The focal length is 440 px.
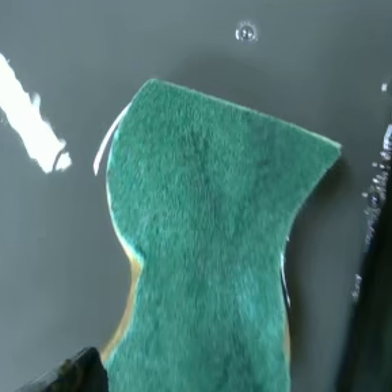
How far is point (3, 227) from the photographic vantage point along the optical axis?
16.9cm

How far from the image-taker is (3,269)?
0.17 m

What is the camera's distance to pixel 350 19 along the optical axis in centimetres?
16.0

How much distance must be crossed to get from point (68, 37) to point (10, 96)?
0.094 feet

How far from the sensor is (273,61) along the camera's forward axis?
0.16 m

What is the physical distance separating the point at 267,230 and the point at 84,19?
0.315ft

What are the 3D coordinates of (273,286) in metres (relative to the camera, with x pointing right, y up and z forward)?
(0.025, -0.030, 0.142)

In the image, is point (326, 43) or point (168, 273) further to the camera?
point (326, 43)

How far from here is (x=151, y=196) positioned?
0.14 meters

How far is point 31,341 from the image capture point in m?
0.17

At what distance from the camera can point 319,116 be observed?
0.16 metres

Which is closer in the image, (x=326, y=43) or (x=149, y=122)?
(x=149, y=122)

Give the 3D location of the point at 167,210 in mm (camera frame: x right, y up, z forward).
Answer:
(-8, -5, 139)

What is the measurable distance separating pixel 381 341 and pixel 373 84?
3.93 inches

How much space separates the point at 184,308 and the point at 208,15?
10.2cm

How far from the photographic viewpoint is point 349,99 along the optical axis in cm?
16.3

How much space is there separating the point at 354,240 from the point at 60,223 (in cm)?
11.1

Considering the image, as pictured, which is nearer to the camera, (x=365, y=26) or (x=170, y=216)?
(x=170, y=216)

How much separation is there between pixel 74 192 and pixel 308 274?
93mm

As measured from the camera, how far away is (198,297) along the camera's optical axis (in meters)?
0.14

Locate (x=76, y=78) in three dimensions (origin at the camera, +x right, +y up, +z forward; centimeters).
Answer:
(-4.0, 4.1, 16.4)
